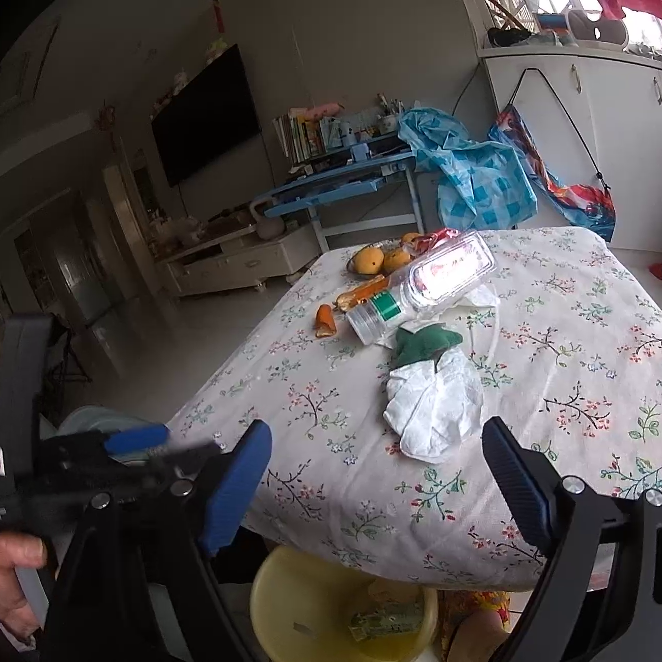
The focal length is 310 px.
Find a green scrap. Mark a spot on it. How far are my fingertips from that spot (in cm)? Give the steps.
Where the fingertips would meet: pixel (379, 428), depth ≈ 12.9 cm
Green scrap: pixel (424, 343), depth ≈ 26.9 cm
Ahead = object depth − fingertip depth = 26.9 − 12.9 = 14.0 cm
Right of the fingertips ≈ 4.0 cm
Down from the fingertips ≈ -3.5 cm
Total distance = √(ahead² + right² + down²) = √(14.0² + 4.0² + (-3.5)²) = 15.0 cm
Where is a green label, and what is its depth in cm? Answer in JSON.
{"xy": [385, 305], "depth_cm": 30.4}
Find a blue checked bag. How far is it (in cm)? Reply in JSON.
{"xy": [478, 178], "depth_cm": 107.3}
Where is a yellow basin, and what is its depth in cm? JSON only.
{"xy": [341, 605], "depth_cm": 39.7}
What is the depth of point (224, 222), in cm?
183.3
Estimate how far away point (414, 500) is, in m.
0.174
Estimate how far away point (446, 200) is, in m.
1.118
